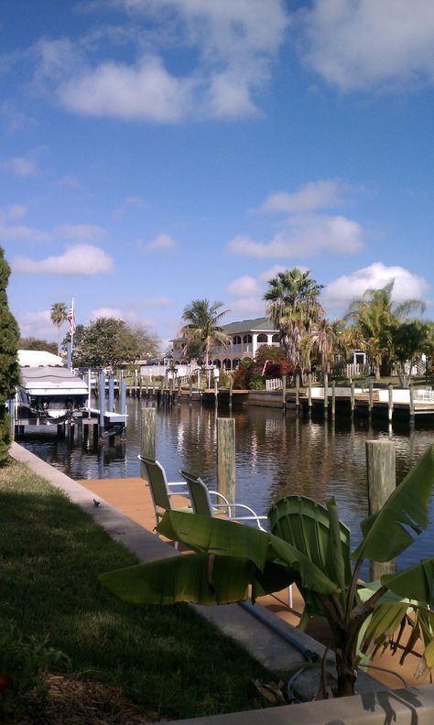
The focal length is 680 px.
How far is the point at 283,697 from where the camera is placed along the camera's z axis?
3729mm

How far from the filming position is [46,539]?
713cm

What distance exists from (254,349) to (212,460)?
179 ft

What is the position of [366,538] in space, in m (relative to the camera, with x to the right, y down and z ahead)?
(0.79, 0.94, 3.60)

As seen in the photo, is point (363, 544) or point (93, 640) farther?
point (93, 640)

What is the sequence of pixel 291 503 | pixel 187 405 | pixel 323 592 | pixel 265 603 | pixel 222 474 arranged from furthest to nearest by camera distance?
pixel 187 405, pixel 222 474, pixel 265 603, pixel 291 503, pixel 323 592

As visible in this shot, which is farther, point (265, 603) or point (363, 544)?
point (265, 603)

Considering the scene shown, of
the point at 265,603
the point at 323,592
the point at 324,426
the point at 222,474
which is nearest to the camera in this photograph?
the point at 323,592

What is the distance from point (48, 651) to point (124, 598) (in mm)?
571

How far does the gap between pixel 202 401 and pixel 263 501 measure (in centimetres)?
4709

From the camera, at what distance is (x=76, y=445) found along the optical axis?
89.0 feet

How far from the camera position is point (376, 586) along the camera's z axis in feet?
14.3

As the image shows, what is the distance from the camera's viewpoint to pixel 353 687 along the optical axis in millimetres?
3525

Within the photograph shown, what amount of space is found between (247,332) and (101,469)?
194 ft

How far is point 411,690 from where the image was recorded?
10.2 ft

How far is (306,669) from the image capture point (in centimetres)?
417

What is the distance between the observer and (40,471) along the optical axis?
1278 centimetres

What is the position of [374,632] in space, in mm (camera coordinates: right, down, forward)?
(803, 1380, 3467)

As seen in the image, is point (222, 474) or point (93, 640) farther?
point (222, 474)

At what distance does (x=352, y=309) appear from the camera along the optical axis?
6131cm

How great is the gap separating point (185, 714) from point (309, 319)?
52866mm

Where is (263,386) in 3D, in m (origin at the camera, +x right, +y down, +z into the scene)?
(4.08, 2.14, 59.72)

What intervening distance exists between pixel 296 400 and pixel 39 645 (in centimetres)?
4472
